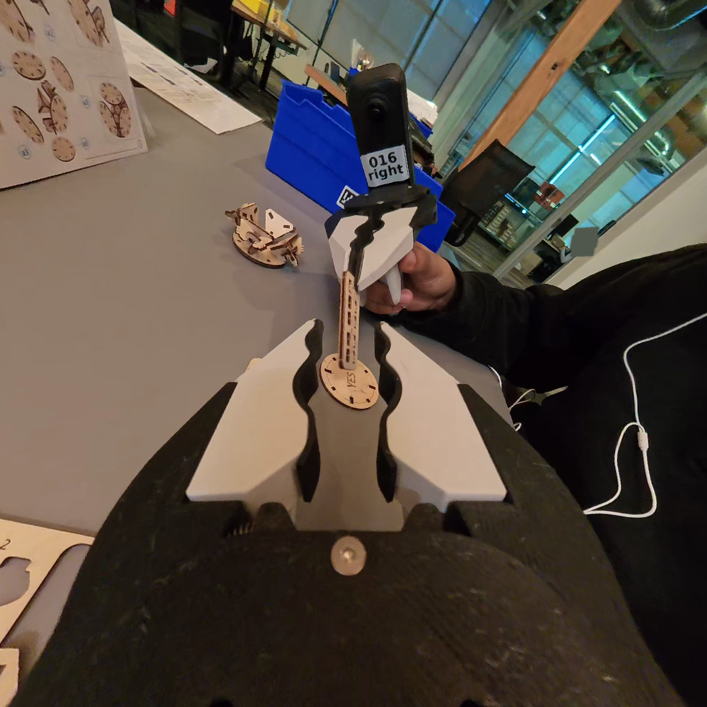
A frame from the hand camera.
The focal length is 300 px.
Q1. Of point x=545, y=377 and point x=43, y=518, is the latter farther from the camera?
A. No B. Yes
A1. A

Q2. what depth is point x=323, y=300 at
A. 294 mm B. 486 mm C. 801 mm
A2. A

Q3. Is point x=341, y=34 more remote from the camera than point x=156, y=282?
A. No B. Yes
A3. B

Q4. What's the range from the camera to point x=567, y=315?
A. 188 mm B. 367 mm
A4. B

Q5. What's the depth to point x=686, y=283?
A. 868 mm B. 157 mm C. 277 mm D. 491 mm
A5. C

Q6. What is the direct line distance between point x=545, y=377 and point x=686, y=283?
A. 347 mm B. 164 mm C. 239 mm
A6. B

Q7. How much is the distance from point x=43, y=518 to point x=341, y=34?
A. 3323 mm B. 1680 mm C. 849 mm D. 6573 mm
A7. D

